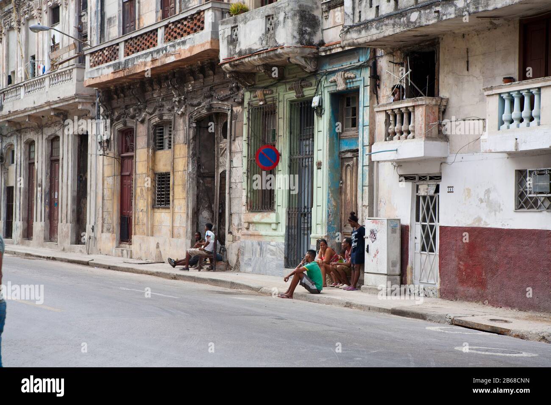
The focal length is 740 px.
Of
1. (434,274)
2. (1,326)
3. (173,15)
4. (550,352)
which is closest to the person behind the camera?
(1,326)

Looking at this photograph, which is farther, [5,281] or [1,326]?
[5,281]

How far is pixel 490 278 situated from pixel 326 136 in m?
5.78

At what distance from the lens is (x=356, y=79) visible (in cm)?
1680

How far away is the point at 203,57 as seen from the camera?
825 inches

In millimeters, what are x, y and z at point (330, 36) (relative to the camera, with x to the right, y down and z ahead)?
(1318, -3964, 17531)

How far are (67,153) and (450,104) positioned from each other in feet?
63.9

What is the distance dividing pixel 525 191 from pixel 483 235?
1.21m

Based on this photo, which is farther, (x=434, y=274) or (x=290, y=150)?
(x=290, y=150)

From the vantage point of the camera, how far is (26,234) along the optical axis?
33719 millimetres

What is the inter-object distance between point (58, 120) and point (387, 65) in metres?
18.8

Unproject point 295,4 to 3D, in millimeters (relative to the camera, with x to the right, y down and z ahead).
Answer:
(478, -4710, 17453)

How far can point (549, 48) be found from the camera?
12734 mm

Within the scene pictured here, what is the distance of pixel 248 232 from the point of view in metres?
20.2

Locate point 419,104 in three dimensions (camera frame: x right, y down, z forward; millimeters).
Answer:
(2827, -1922, 14414)

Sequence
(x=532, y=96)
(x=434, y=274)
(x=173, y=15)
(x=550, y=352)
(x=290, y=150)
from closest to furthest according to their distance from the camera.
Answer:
(x=550, y=352)
(x=532, y=96)
(x=434, y=274)
(x=290, y=150)
(x=173, y=15)

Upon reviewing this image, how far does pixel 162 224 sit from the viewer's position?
2403 centimetres

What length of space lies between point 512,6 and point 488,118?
1920mm

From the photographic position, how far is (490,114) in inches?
510

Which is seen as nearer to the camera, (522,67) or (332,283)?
(522,67)

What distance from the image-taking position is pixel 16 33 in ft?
112

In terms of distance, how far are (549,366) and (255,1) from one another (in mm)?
14498

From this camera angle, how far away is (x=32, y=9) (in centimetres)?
3288
